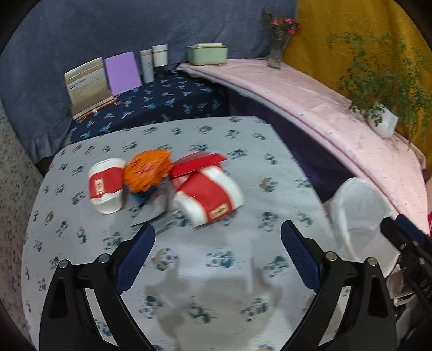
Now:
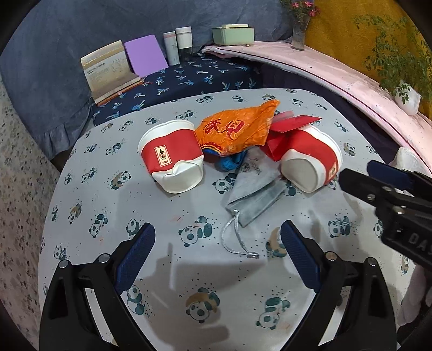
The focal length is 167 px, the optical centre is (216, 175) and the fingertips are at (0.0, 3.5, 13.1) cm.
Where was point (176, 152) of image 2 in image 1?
[107, 185]
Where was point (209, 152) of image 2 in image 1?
[127, 187]
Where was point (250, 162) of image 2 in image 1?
[151, 198]
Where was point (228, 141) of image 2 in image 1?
[137, 180]
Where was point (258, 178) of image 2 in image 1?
[151, 211]
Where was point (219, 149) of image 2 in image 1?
[131, 186]
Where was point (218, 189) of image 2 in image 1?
[131, 214]
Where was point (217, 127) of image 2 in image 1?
[136, 166]
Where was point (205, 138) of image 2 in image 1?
[127, 175]
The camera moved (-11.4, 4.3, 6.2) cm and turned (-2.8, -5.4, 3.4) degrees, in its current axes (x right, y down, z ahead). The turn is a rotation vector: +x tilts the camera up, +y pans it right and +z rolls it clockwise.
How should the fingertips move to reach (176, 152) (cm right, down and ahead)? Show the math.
In image 1: (107, 185)
Lens distortion: too large to triangulate
Depth ≈ 19.4 cm
Right of the camera = (x − centre x) × depth ÷ focal length = (176 − 216) × 19.4 ÷ 167 = -4.6 cm
Down from the camera = (y − centre y) × depth ÷ focal length = (152 − 175) × 19.4 ÷ 167 = -2.7 cm
Offset = (right, down, depth) − fingertips = (-4.6, -2.7, 19.4) − (0.0, 3.5, 13.1) = (-4.6, -6.2, 6.3) cm
Between the fingers? no
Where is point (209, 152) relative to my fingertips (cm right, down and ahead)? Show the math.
In image 1: (127, 187)
Lens distortion: too large to triangulate
Depth ≈ 19.8 cm
Right of the camera = (x − centre x) × depth ÷ focal length = (209 − 216) × 19.8 ÷ 167 = -0.8 cm
Down from the camera = (y − centre y) × depth ÷ focal length = (152 − 175) × 19.8 ÷ 167 = -2.7 cm
Offset = (right, down, depth) − fingertips = (-0.8, -2.7, 19.8) − (0.0, 3.5, 13.1) = (-0.8, -6.2, 6.7) cm
Between the fingers? no
